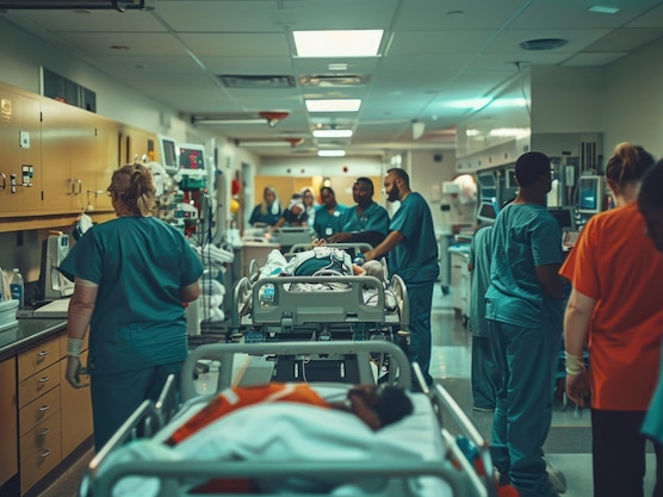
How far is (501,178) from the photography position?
8.00 metres

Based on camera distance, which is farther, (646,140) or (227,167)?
(227,167)

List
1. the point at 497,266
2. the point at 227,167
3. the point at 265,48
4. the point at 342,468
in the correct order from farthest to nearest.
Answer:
the point at 227,167, the point at 265,48, the point at 497,266, the point at 342,468

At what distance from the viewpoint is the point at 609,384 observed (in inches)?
92.5

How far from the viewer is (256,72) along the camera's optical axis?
6774 millimetres

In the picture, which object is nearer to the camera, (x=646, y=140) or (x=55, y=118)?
(x=55, y=118)

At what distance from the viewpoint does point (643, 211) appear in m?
1.91

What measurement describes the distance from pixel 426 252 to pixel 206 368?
2.03 m

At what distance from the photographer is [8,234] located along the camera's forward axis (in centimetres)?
473

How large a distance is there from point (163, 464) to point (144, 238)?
1.74 metres

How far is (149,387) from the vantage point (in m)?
3.05

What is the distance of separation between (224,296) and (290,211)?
328cm

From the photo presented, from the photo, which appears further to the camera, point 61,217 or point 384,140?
point 384,140

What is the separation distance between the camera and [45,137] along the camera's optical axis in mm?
4453

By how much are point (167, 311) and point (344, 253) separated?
131 centimetres

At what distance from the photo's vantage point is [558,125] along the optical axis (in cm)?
668

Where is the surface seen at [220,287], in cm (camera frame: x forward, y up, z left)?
(761, -38, 107)

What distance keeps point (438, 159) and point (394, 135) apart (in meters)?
2.27

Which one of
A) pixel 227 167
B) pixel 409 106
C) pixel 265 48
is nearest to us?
pixel 265 48

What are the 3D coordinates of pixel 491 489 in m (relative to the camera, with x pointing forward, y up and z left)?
(1.67, -0.51, -0.34)

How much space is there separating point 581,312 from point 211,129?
986 cm

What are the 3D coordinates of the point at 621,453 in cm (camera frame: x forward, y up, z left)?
(235, -60, -86)

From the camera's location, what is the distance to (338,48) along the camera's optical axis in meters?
5.81
